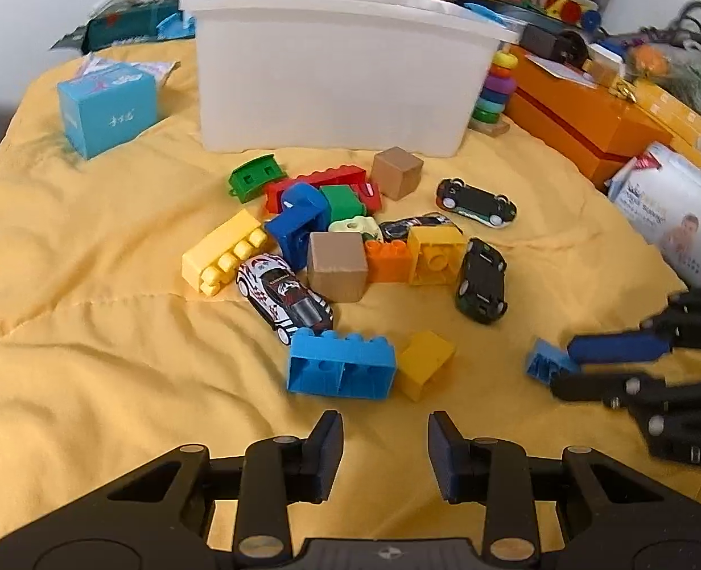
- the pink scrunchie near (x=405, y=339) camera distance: no pink scrunchie in this image
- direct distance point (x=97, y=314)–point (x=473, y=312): 21.8 cm
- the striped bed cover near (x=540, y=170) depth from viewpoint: no striped bed cover visible
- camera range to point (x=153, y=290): 22.8 cm
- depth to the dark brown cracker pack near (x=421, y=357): not in view
